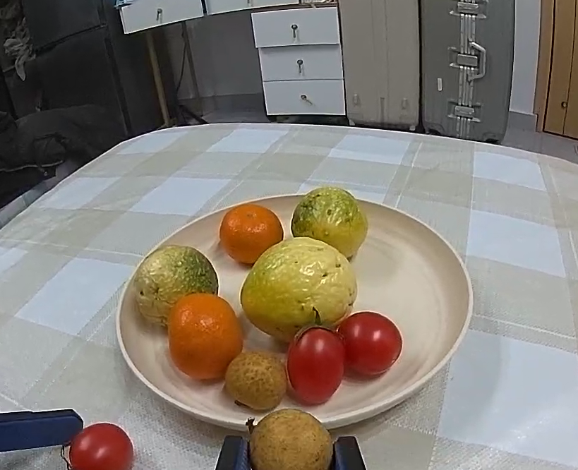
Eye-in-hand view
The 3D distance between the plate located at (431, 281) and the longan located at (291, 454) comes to 18 centimetres.
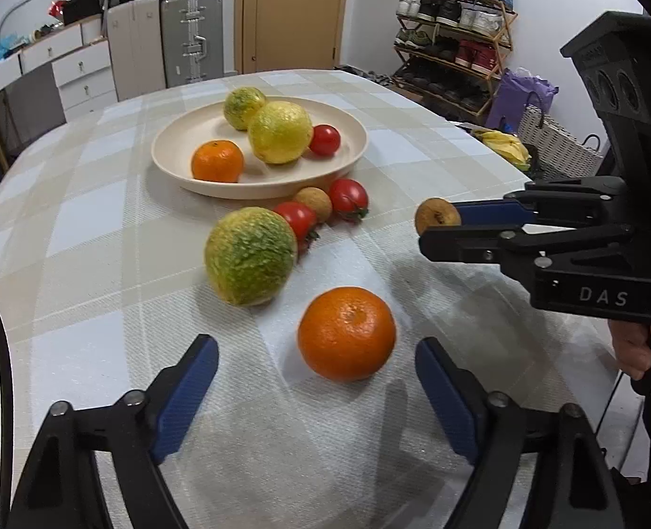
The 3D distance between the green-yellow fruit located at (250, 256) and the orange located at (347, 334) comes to 6 centimetres.
